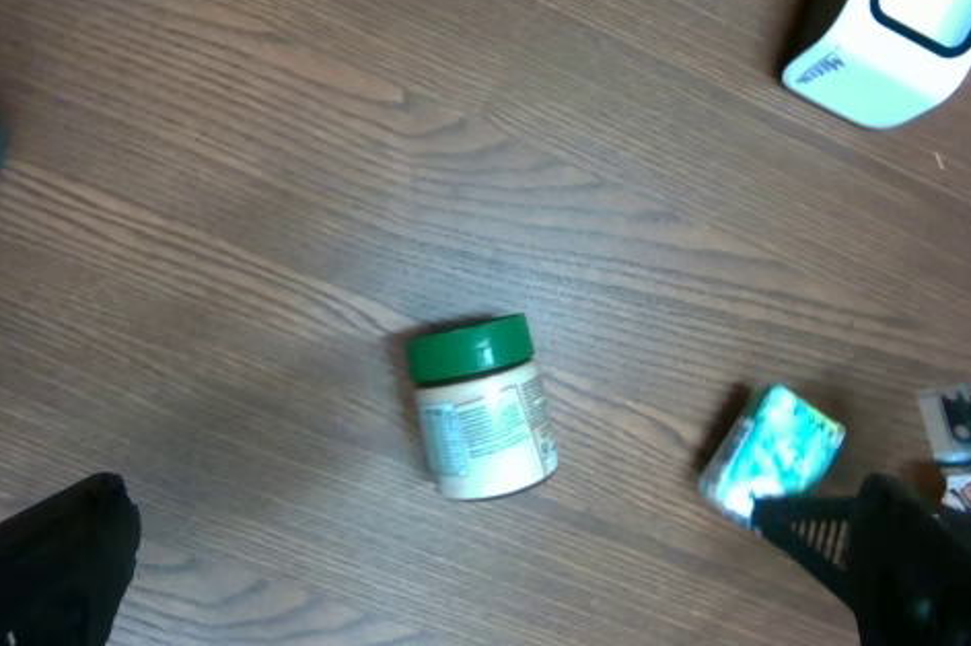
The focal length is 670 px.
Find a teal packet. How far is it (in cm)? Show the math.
Location: (776, 453)
Edge pixels: (733, 518), (809, 403)
Span in the image = sqrt((809 - 733)**2 + (518 - 403)**2) = 138 px
Real span ~ 8.1 cm
Depth = focal length * real span / span in the image = 670 * 8.1 / 138 = 39.3 cm
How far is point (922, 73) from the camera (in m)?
0.393
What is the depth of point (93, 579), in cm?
8.7
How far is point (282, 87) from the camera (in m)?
0.384
